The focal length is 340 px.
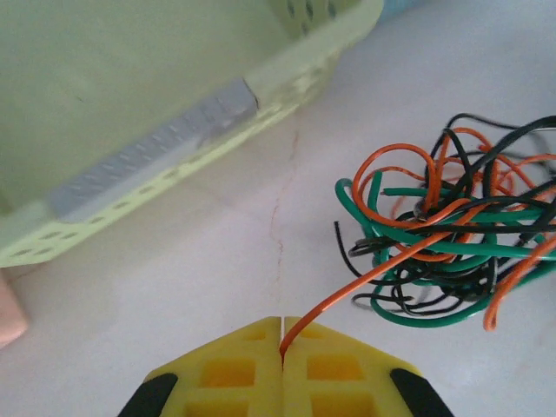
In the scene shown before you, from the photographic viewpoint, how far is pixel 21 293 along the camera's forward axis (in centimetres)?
18.4

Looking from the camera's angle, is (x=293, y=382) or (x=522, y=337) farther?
(x=522, y=337)

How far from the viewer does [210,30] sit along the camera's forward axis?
20.1 cm

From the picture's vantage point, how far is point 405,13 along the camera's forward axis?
8.27 inches

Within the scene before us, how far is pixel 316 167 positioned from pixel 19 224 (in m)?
0.140

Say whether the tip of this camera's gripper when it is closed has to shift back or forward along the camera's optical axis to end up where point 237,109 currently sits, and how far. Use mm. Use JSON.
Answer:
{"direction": "forward", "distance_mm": 22}

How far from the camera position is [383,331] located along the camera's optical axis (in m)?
0.187

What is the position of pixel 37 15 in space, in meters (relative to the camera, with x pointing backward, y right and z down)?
(-0.199, -0.142, -0.113)

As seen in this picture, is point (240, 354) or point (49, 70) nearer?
point (240, 354)

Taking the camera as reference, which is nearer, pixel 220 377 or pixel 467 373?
pixel 220 377

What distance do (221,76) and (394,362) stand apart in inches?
7.06

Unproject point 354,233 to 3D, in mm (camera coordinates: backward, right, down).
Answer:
(-193, 42, 14)

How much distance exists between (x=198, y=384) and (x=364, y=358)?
1.29 inches

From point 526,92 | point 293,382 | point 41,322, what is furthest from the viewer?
point 526,92

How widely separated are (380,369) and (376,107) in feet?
0.556

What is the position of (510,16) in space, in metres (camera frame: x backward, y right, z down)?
(-0.212, 0.145, -0.120)

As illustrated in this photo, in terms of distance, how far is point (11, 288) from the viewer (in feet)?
0.600

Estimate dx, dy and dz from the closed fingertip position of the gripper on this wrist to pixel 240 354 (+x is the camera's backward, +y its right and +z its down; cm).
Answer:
(2.1, -1.0, -0.4)

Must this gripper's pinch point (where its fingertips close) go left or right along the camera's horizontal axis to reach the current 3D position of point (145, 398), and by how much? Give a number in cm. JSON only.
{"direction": "left", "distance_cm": 2.4}

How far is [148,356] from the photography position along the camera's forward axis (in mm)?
182

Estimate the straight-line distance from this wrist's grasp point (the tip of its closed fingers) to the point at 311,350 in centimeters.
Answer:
2.2

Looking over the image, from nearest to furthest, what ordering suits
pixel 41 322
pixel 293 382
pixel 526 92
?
pixel 293 382
pixel 41 322
pixel 526 92

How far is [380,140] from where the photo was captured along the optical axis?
20.0 centimetres

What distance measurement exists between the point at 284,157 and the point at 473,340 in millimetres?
147

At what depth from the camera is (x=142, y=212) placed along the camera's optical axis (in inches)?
7.52

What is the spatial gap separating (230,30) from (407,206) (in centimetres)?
14.6

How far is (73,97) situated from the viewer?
19.4 cm
